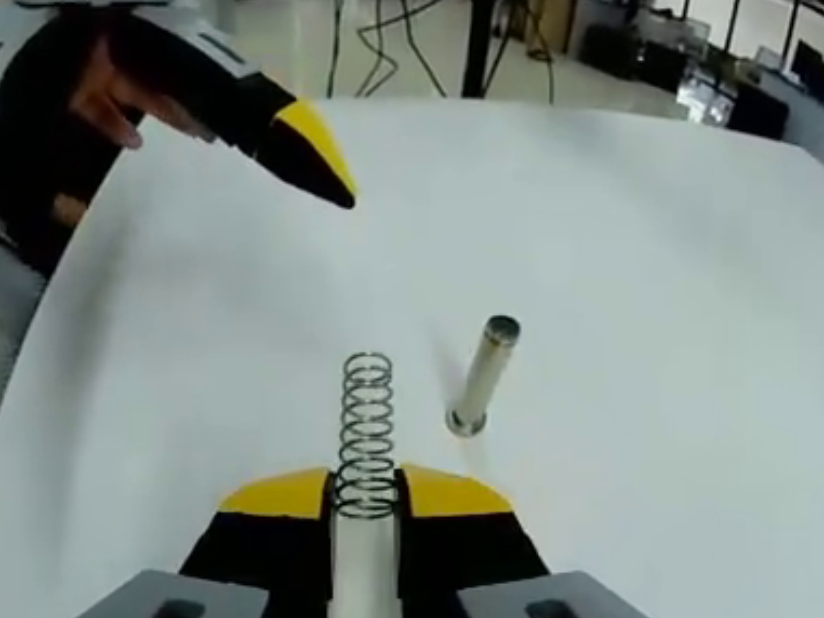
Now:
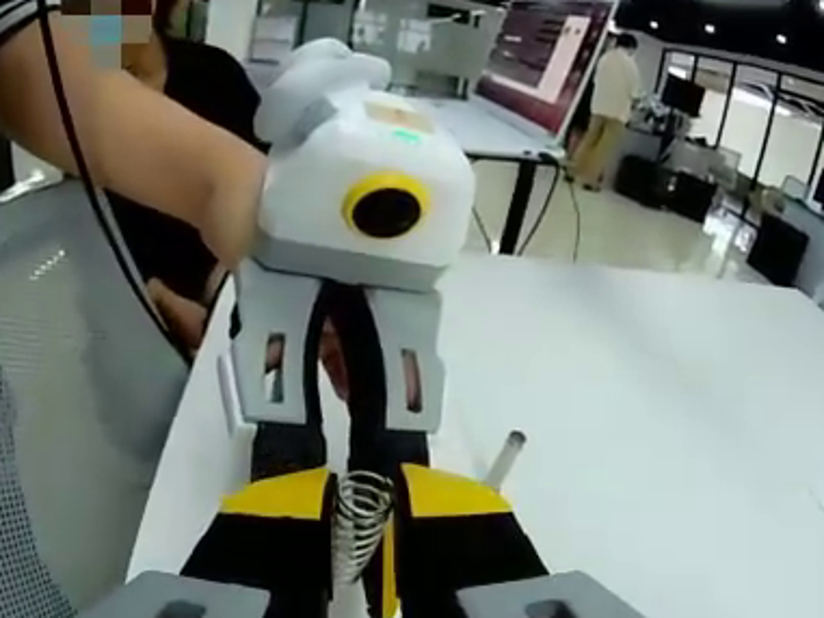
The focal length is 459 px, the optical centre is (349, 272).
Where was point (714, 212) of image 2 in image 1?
[687, 83]
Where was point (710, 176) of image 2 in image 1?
[680, 46]
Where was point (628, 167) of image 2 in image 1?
[594, 38]
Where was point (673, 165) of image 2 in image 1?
[640, 35]
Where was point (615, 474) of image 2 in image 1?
[655, 363]
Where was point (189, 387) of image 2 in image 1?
[42, 307]
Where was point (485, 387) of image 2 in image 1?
[451, 250]
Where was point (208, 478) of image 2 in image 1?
[48, 432]
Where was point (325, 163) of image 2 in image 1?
moved
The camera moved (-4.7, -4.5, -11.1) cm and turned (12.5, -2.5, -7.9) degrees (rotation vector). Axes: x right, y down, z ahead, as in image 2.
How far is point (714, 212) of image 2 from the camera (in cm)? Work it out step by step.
Match in image 1: (687, 83)
Lens distortion: too large to triangulate
Depth by eye: about 406.2 cm
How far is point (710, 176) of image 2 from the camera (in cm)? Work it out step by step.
Match in image 1: (680, 46)
Lens distortion: too large to triangulate
Depth by eye: about 406.5 cm
